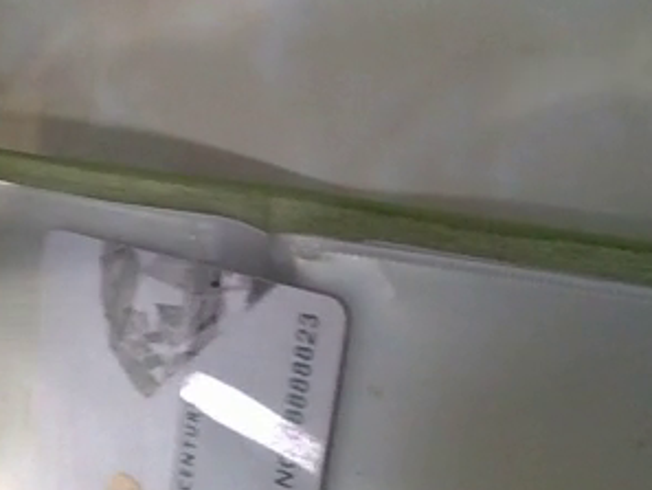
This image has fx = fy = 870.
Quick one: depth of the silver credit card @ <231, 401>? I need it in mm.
126
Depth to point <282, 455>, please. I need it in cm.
12.3
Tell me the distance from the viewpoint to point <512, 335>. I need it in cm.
10.9
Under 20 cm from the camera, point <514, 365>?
yes
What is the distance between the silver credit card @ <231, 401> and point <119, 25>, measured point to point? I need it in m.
0.066
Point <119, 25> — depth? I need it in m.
0.145
